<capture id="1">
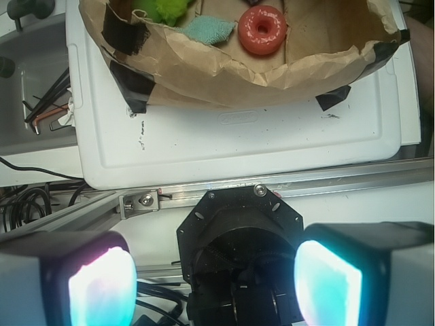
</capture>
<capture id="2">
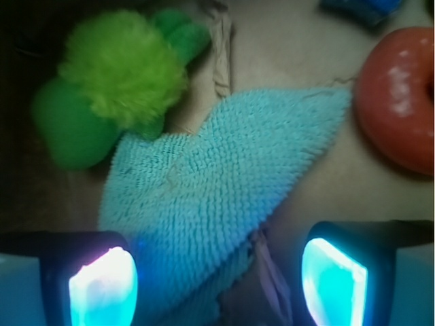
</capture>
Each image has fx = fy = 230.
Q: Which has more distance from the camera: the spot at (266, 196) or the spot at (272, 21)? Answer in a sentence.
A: The spot at (272, 21) sits farther back.
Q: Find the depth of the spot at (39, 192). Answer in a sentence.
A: I'd estimate 11.1 centimetres.
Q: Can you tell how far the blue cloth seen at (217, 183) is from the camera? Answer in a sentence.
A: That's 8.5 centimetres.
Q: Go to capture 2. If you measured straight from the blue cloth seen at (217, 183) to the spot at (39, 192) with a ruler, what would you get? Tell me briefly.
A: Estimated: 9.5 centimetres.
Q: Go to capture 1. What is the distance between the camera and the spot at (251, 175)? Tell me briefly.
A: Approximately 27.1 centimetres.
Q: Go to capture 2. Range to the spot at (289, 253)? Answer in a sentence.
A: It's about 10.1 centimetres away.
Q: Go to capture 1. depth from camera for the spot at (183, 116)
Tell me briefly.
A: Depth: 27.1 centimetres.
